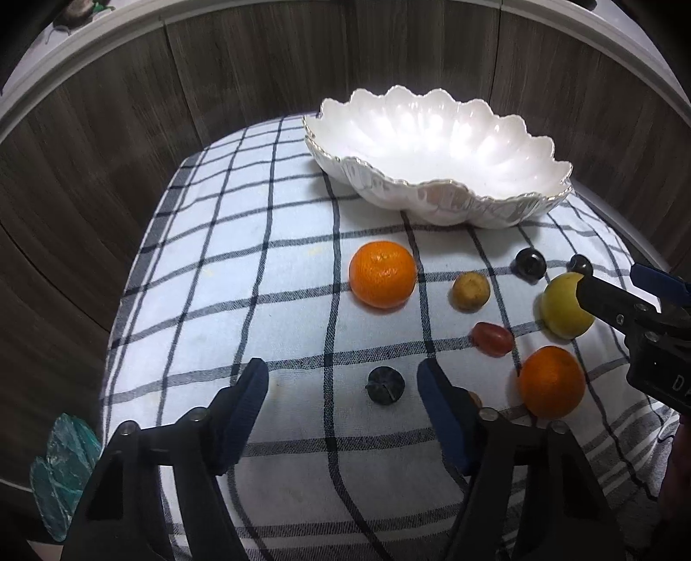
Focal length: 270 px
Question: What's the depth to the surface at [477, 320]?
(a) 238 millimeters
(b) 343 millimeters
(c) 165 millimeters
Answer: (c)

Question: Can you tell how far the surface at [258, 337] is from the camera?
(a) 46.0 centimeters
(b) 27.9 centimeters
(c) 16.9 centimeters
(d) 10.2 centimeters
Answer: (c)

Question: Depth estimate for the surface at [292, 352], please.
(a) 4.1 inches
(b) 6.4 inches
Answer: (b)

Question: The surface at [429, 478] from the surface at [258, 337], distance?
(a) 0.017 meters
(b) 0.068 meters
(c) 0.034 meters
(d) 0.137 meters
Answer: (d)

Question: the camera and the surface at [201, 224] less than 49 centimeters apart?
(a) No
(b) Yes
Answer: (b)

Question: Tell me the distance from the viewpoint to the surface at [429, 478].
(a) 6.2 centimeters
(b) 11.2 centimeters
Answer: (b)

